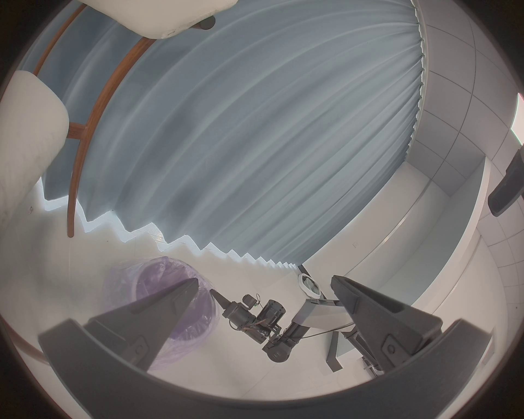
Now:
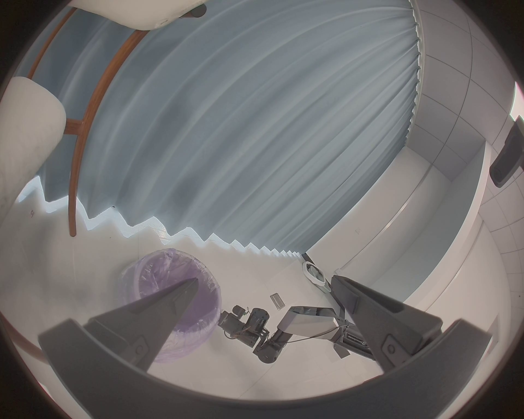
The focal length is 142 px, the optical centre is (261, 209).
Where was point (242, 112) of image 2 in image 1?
[245, 125]
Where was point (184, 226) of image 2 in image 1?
[182, 234]
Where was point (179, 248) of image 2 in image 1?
[174, 256]
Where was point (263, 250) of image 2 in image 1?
[259, 261]
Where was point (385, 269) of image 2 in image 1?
[381, 283]
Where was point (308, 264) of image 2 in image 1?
[304, 276]
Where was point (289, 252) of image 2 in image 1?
[285, 263]
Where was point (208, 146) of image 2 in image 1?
[210, 157]
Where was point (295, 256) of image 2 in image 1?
[291, 268]
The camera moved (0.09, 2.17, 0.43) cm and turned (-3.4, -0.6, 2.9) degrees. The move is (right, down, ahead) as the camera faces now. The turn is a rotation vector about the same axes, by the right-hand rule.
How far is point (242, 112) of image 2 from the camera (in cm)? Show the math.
Same point in image 1: (245, 125)
Lens distortion: too large to triangulate
Depth ≈ 48.0 cm
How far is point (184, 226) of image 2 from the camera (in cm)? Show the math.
Same point in image 1: (182, 234)
Lens distortion: too large to triangulate
Depth ≈ 69.7 cm
